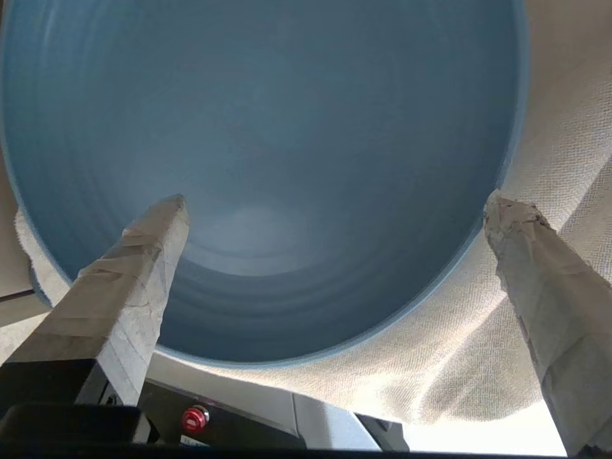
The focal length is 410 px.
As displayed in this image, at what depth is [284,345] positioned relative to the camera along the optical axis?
0.16 m

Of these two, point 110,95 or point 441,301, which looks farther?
point 110,95

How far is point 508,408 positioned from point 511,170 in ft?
0.33

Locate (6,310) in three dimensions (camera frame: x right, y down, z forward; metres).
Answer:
(-0.168, 0.045, 0.229)

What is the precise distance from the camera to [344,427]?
16.53 inches

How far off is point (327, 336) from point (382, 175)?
63 mm

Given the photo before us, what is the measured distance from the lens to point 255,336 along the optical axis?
0.537 feet

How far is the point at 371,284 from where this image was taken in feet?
0.51

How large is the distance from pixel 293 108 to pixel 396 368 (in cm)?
11.1

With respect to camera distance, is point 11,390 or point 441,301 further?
point 441,301

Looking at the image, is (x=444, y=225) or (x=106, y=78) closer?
(x=444, y=225)

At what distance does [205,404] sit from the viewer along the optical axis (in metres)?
0.47

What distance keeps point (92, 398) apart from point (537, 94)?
142mm

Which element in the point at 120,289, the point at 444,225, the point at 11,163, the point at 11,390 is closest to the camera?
the point at 11,390

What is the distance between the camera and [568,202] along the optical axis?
0.432 ft

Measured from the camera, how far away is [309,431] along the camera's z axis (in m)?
0.43

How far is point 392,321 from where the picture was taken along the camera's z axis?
0.14 metres

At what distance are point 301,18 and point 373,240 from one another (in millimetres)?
91

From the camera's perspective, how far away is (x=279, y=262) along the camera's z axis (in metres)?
0.17

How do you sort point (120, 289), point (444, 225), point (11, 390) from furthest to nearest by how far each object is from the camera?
point (444, 225)
point (120, 289)
point (11, 390)

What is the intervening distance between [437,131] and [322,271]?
0.222 ft

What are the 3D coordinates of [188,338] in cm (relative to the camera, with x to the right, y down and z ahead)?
(-4.7, 4.4, 16.4)

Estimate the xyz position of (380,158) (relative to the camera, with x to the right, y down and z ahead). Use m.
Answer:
(0.028, -0.027, 0.154)
